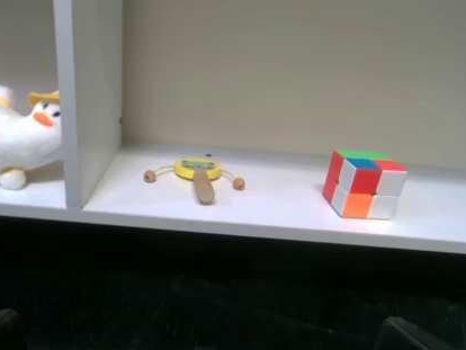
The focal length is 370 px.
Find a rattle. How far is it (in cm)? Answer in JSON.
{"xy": [198, 169], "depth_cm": 39.8}
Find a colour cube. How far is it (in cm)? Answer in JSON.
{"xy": [366, 178], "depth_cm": 32.0}
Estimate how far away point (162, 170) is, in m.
0.400
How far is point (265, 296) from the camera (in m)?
0.368
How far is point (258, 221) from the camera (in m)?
0.318
